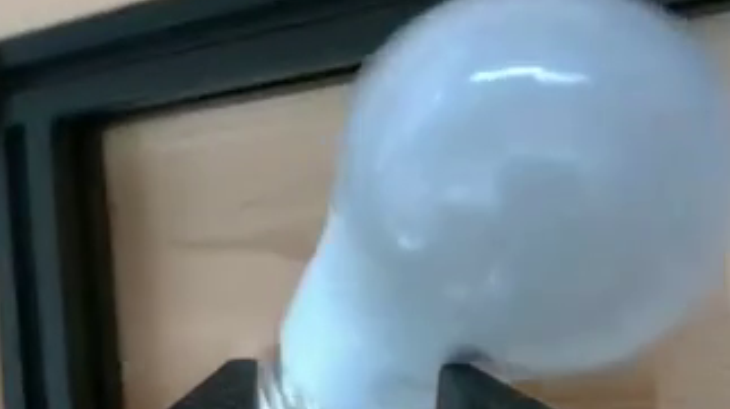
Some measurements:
After rotating the image a quarter turn to the left, would the black frame rail located at (39, 263) sit below or above the frosted-white lightbulb located at (523, 195)?
=> below
Measuring how far the black frame rail located at (39, 263) is from the frosted-white lightbulb located at (523, 195), with the tape's end hooked on the frosted-white lightbulb located at (523, 195), which way does the tape run across the photo: left or right?
=> left
Does the black frame rail located at (39, 263) miss out on being the less distant of it and the frosted-white lightbulb located at (523, 195) from the lens?
=> yes
A robot must accept the correct claim about distance to the camera. Which does it accept: the frosted-white lightbulb located at (523, 195) is nearer or the black frame rail located at (39, 263) is nearer?
=> the frosted-white lightbulb is nearer
